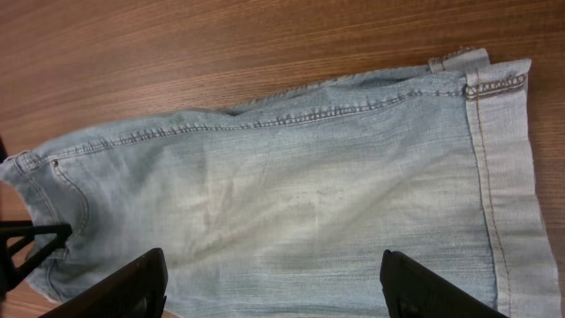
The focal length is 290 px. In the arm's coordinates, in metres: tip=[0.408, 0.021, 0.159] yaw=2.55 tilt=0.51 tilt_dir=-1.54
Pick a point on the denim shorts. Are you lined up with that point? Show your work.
Denim shorts: at (369, 162)
Spot straight below the gripper: (339, 195)
Offset right in the image ≈ 0.025 m
Offset up in the image ≈ 0.029 m
Image right, in the arm's axes = (cos(yaw), sin(yaw)) = (cos(2.55), sin(2.55)) = (-0.830, 0.558)
Image up, in the arm's axes = (-sin(yaw), cos(yaw)) = (-0.558, -0.830)
Move = offset right × image right + offset up × image up = 0.025 × (-0.830, 0.558) + 0.029 × (-0.558, -0.830) = (-0.037, -0.010) m
Target = tip + move = (0.408, 0.021) + (-0.037, -0.010) = (0.371, 0.011) m
Distance to move = √((-0.037)² + (-0.010)²) = 0.038 m
Lined up (within 0.02 m)? 0.038 ≥ 0.02, so no
